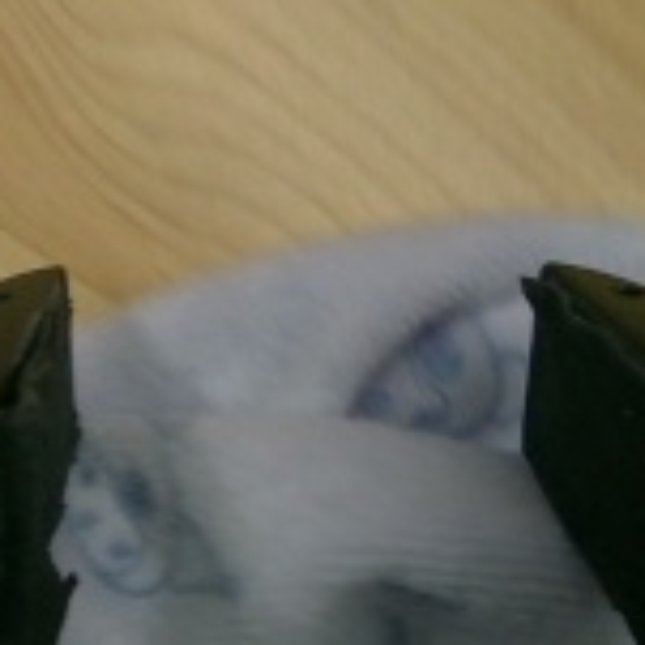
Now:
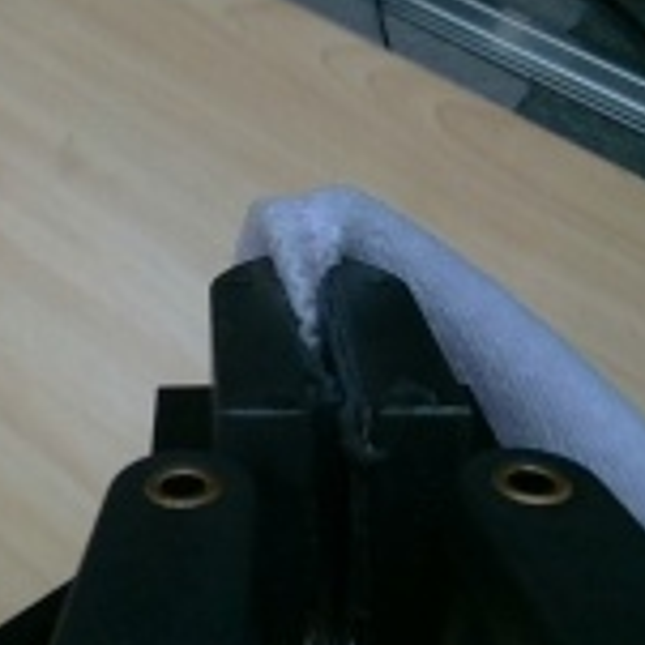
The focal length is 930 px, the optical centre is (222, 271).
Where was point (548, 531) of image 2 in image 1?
on the gripper
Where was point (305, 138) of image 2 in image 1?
out of view
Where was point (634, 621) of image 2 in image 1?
on the gripper
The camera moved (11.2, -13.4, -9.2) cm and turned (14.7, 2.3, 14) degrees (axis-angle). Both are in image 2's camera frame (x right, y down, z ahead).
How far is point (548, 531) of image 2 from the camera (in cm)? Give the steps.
In image 1: it moves with the camera, so can't triangulate
Depth by eye: about 6.6 cm
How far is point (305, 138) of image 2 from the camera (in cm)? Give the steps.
In image 1: out of view, so can't triangulate
Depth by eye: about 32.3 cm
